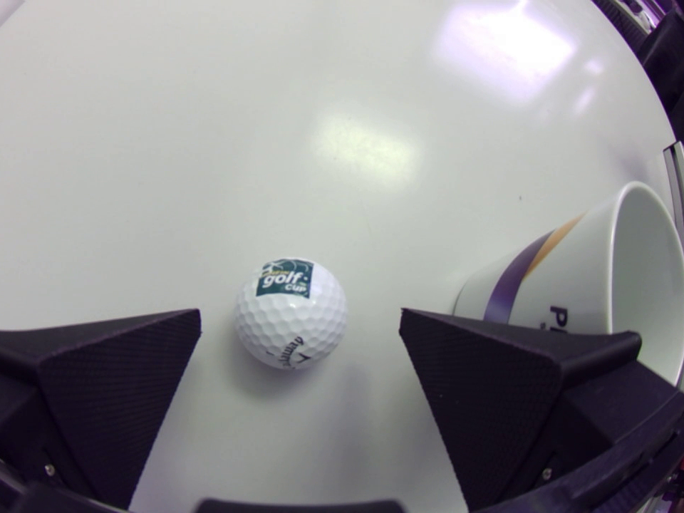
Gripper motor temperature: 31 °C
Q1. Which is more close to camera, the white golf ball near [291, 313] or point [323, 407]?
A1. The white golf ball near [291, 313]

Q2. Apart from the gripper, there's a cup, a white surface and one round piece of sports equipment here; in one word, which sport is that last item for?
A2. Golf

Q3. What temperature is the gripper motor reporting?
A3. The gripper motor is reporting 31 °C.

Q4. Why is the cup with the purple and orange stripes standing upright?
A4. It isn't standing upright; the cup is tipped over on its side.

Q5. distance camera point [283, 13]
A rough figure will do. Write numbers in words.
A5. Eighteen centimetres

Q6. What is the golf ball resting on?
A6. The golf ball is resting on a shiny white surface.

